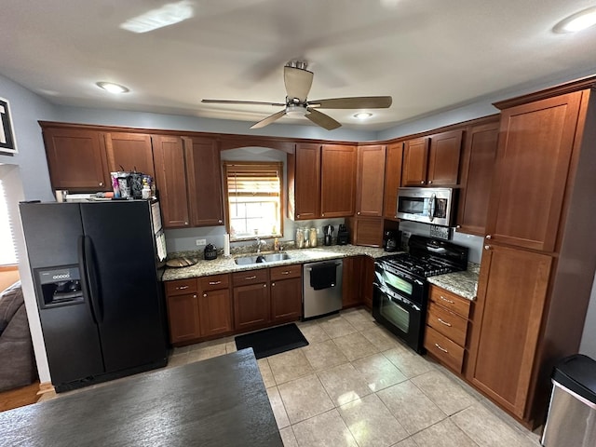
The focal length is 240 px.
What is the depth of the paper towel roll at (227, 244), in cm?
336.9
